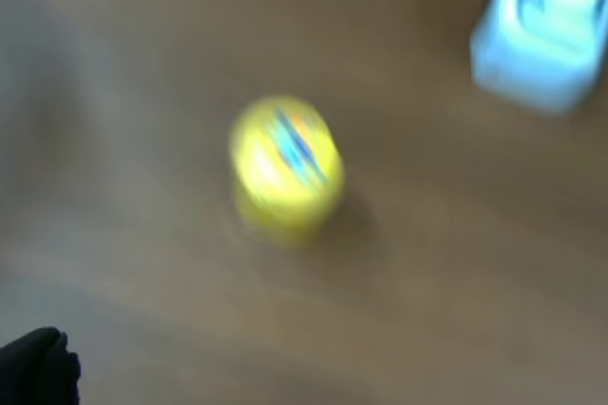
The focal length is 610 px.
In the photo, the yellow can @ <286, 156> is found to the left of the gripper.
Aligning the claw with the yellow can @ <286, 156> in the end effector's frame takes 54 millimetres left and 87 millimetres down.
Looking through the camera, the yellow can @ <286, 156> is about 350 millimetres away.
